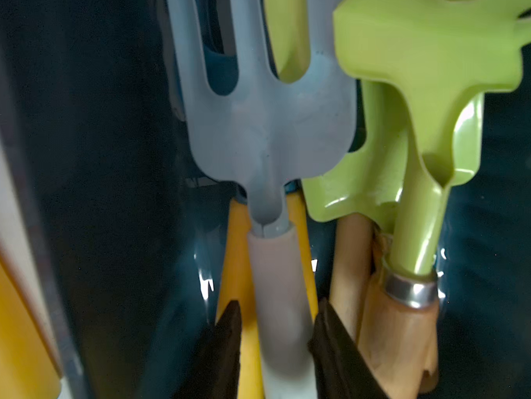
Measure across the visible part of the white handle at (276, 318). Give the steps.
Physical span: about 1.8 cm
Edge pixels: (257, 320), (310, 315)
Span in the image = sqrt((310 - 257)^2 + (320 - 315)^2) = 53 px
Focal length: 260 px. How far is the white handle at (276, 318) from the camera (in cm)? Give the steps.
Depth = focal length * physical span / span in the image = 260 * 1.8 / 53 = 8.8 cm
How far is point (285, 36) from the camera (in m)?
0.085
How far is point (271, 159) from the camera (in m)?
0.089
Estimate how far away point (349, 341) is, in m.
0.073
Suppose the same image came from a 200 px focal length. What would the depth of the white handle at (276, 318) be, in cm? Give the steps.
Depth = focal length * physical span / span in the image = 200 * 1.8 / 53 = 6.8 cm
